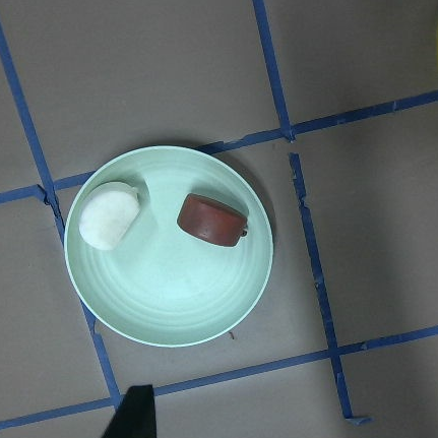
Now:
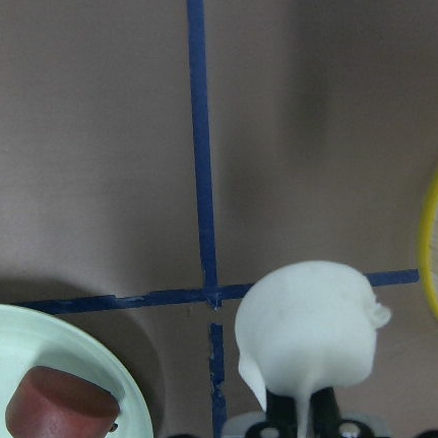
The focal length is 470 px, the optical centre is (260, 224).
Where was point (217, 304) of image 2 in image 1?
[292, 138]
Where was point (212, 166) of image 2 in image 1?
[272, 38]
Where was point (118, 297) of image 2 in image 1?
[225, 142]
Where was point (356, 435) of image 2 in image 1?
on the gripper
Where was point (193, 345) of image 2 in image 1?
[281, 170]
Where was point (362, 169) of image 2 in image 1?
[378, 20]
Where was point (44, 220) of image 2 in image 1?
[172, 96]
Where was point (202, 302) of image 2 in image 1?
[282, 138]
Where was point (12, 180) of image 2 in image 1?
[150, 72]
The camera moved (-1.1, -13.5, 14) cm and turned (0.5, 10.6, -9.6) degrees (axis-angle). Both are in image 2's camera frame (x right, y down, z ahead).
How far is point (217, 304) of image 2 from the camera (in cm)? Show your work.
Match in image 1: (292, 138)
Lens distortion: small
With the camera's turn undone = (292, 138) rotated by (-0.5, -10.6, 9.6) degrees = (219, 141)
Disparity in y = 141 - 304 = -163 px
Pixels from centre = 141 - 224 = -83 px
Depth = (focal length * move down - pixels from centre * move ahead) / disparity = (470 * (-13.5) - (-83) * 14) / (-163) = (-6345 - (-1162)) / (-163) = -5183 / (-163) = 31.8 cm
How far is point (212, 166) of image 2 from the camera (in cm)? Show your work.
Match in image 1: (272, 38)
Lens distortion: small
With the camera's turn undone = (272, 38) rotated by (-0.5, -10.6, 9.6) degrees = (216, 39)
Disparity in y = 39 - 166 = -127 px
Pixels from centre = 39 - 224 = -185 px
Depth = (focal length * move down - pixels from centre * move ahead) / disparity = (470 * (-13.5) - (-185) * 14) / (-127) = (-6345 - (-2590)) / (-127) = -3755 / (-127) = 29.6 cm
